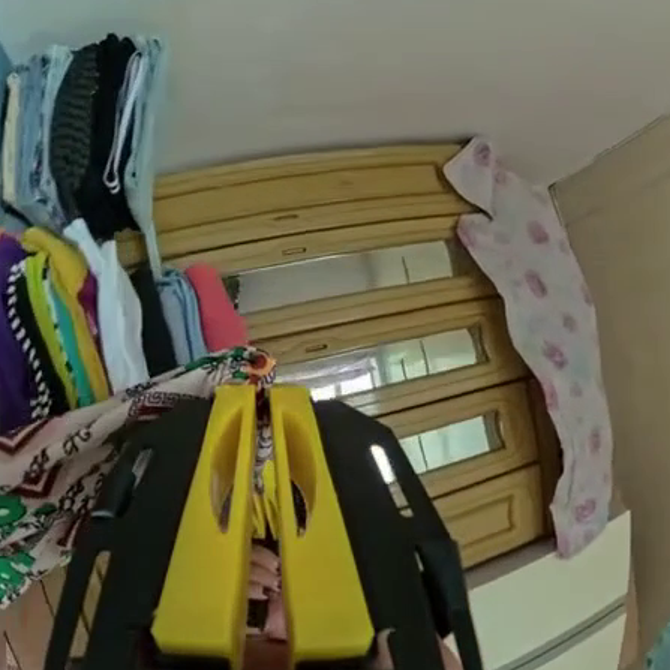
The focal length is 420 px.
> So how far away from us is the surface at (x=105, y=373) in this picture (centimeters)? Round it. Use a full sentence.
The surface at (x=105, y=373) sits 65 cm from the camera.
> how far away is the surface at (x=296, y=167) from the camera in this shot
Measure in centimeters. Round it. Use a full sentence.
The depth at the surface at (x=296, y=167) is 173 cm.
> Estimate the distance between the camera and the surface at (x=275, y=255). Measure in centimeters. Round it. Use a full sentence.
The camera is separated from the surface at (x=275, y=255) by 164 cm.
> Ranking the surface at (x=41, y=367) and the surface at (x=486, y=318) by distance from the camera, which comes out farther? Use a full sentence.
Of the surface at (x=41, y=367) and the surface at (x=486, y=318), the more distant from the viewpoint is the surface at (x=486, y=318).
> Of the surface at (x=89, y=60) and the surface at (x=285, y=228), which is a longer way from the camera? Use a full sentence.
Of the pair the surface at (x=89, y=60) and the surface at (x=285, y=228), the one farther out is the surface at (x=285, y=228).
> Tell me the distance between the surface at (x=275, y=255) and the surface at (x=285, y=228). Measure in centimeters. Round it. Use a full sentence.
The distance of the surface at (x=275, y=255) from the surface at (x=285, y=228) is about 12 cm.
